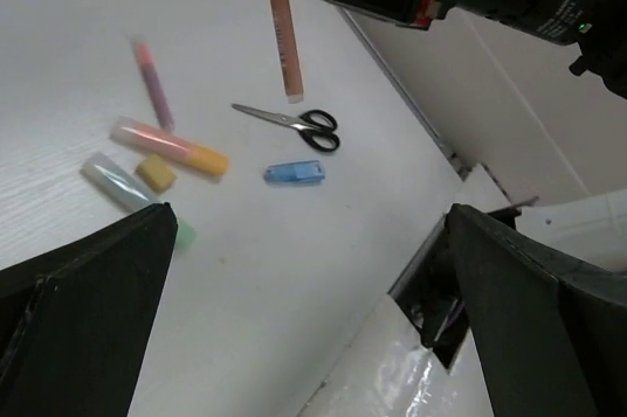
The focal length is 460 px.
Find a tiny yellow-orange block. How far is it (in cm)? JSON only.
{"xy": [152, 171], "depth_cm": 43.4}
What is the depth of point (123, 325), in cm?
11.4
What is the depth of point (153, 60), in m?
0.51
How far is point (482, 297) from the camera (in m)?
0.12
